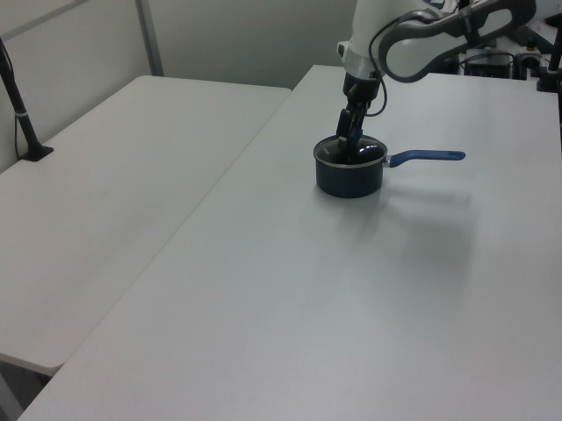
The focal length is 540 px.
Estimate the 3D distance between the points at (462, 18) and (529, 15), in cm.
10.2
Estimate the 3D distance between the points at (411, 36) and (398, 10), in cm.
10.5
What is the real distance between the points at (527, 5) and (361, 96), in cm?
35.9
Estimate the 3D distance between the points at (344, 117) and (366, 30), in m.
0.18
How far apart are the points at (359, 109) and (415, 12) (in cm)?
23.6
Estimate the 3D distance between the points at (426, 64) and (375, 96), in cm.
20.5
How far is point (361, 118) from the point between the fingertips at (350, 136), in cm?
5.0
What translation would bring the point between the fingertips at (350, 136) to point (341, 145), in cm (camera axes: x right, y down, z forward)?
-2.7, 2.5, -4.3
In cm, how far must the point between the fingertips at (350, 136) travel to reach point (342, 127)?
7.3
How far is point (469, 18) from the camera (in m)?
0.87
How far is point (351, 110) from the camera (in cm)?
111.9
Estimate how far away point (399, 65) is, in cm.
93.6
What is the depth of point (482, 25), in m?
0.87
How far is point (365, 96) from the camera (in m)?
1.11
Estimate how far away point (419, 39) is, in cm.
90.9
